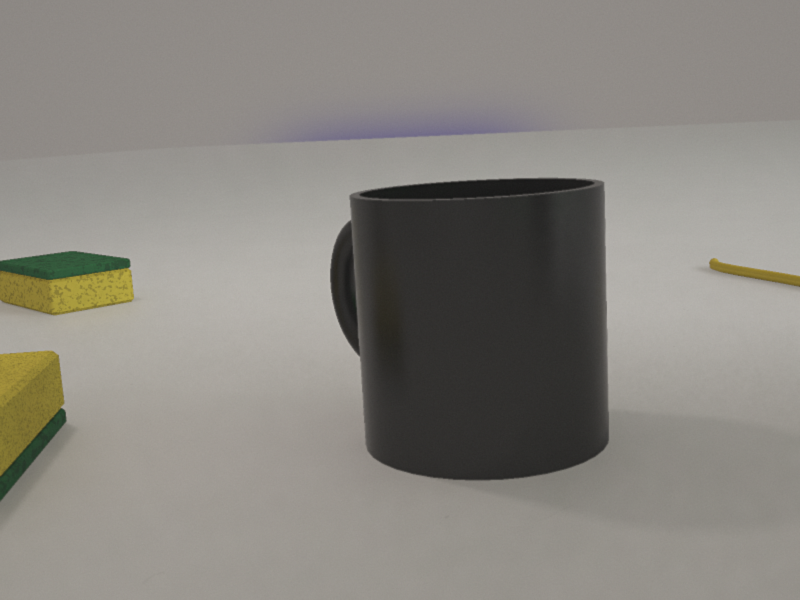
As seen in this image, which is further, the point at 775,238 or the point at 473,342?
the point at 775,238

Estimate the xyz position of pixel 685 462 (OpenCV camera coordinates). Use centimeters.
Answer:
(8.6, 4.9, 29.8)

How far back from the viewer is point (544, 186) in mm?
343

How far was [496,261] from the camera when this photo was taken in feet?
0.919

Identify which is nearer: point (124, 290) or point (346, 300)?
point (346, 300)

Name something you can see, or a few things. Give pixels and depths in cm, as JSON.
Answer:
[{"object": "sponge", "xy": [66, 282], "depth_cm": 60.3}]

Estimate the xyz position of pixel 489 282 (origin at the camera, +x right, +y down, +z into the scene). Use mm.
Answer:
(25, -5, 281)

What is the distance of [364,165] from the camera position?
2351mm

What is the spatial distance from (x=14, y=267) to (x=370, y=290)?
0.407 m

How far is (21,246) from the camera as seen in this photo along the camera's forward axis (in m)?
1.002

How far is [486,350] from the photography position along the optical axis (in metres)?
0.285

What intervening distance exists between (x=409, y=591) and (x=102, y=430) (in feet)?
0.582

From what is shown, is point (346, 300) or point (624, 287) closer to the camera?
point (346, 300)

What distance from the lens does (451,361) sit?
0.287 meters

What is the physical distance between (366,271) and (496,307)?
0.044 meters

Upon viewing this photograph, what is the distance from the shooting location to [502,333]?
0.284m

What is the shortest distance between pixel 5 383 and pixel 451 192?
164mm

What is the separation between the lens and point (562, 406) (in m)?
0.294
